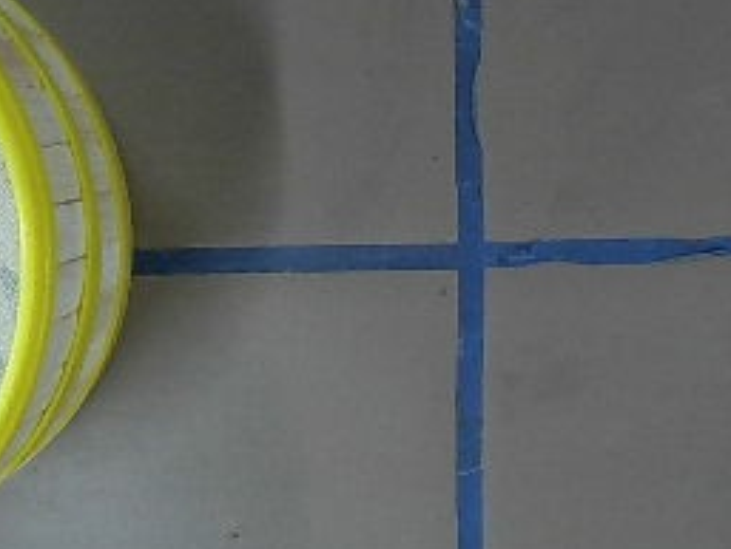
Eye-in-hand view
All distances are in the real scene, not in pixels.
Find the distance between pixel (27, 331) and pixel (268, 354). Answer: 0.136 metres.
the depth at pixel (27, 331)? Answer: 0.383 metres.
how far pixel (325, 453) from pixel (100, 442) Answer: 0.088 metres.
